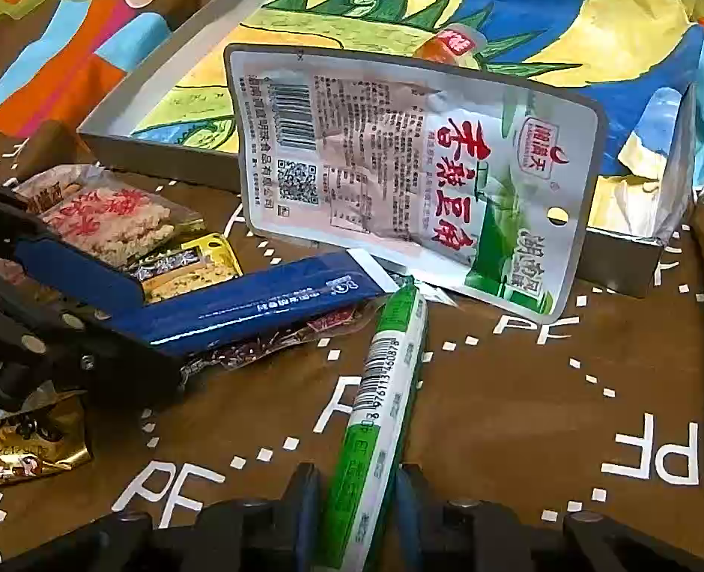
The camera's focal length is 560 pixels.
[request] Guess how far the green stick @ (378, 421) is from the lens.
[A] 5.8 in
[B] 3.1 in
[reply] A
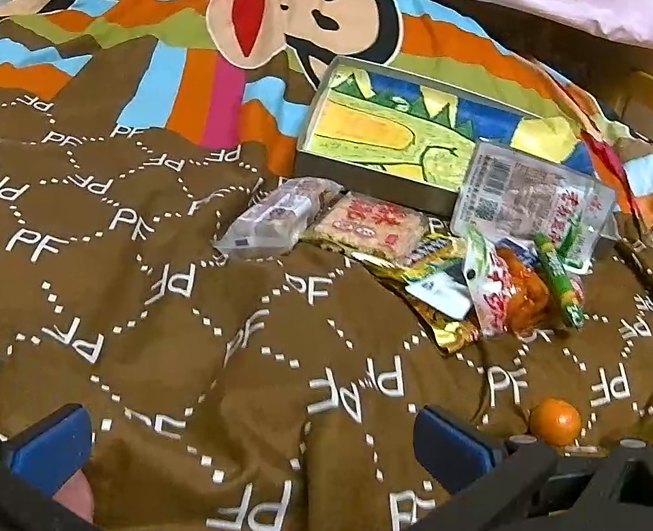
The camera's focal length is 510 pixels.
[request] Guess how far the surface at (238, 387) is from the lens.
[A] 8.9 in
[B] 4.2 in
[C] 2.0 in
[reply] A
